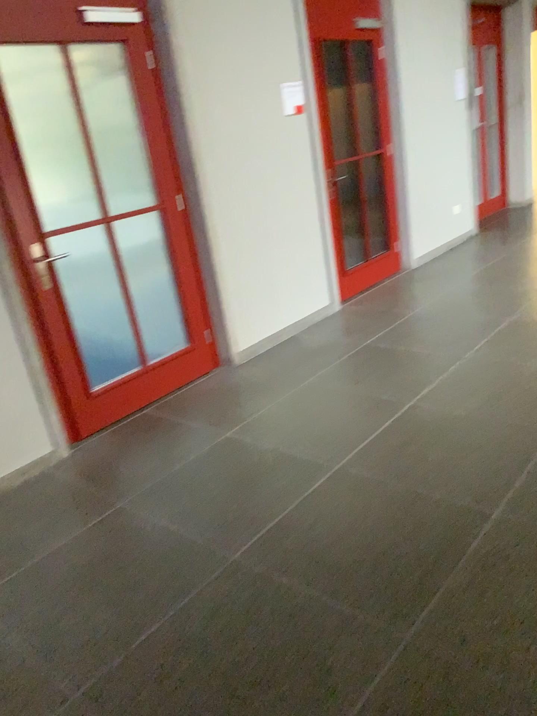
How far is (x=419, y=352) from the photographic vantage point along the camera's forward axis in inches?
146

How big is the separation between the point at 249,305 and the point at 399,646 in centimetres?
275

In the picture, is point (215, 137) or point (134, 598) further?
point (215, 137)

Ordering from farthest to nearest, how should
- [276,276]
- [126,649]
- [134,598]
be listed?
[276,276]
[134,598]
[126,649]

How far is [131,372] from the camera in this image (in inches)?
137

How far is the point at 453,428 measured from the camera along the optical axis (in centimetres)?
279

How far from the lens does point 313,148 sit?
4480mm

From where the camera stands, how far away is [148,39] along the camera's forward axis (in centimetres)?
322

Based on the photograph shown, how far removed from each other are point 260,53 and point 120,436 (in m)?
2.64

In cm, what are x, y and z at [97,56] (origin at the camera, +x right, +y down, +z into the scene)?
(-88, -153, 308)

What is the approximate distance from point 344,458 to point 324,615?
93 cm

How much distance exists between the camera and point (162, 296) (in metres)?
3.68

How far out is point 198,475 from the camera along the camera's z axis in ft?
9.02

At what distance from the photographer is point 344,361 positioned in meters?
3.79

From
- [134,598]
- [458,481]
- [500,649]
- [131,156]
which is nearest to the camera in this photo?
[500,649]

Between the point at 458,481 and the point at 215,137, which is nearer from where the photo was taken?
the point at 458,481

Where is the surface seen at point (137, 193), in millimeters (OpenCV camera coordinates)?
(-809, -978, 3689)

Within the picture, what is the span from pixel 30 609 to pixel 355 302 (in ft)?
11.4

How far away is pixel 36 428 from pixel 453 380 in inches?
87.4

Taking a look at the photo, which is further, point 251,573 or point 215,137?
point 215,137

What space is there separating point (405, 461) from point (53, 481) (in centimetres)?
168

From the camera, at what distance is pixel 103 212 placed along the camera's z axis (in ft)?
10.6

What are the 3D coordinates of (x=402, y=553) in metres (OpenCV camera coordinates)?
(0.47, 0.70, 2.05)
